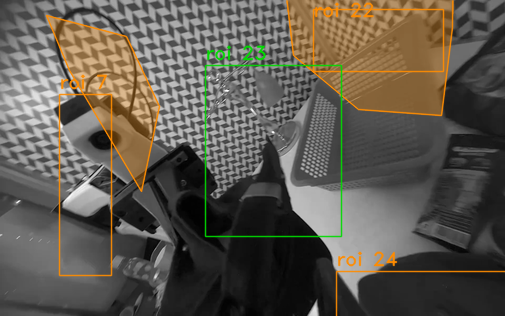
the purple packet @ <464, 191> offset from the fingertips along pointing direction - 0.140 m
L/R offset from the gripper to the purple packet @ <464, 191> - 0.274 m to the right
